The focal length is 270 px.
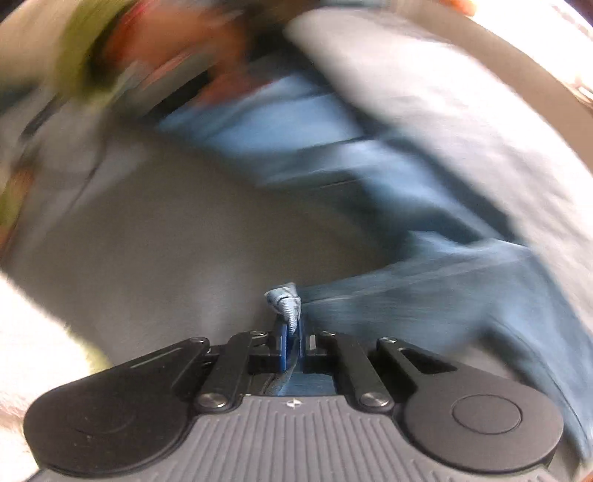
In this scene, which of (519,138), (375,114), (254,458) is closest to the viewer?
(254,458)

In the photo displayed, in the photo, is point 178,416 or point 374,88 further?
point 374,88

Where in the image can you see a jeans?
(426,300)

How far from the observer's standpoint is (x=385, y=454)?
4.2cm

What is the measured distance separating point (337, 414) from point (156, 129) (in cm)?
28.3

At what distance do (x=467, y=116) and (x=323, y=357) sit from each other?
0.383 meters

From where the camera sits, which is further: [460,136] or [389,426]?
[460,136]

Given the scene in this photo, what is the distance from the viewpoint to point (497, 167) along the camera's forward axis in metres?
0.247

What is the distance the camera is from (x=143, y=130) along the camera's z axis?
232 mm

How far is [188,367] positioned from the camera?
2.80 inches

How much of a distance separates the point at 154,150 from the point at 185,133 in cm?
3.3

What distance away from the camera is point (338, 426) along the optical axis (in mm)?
52

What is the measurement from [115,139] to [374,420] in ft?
1.018

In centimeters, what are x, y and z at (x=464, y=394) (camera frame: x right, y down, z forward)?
(4.3, 3.6, 5.5)

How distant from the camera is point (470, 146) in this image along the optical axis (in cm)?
25.7

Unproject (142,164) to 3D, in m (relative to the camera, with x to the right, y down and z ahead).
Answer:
(-0.136, -0.080, 0.211)

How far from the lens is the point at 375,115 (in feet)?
0.807

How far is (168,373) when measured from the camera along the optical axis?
0.066 meters
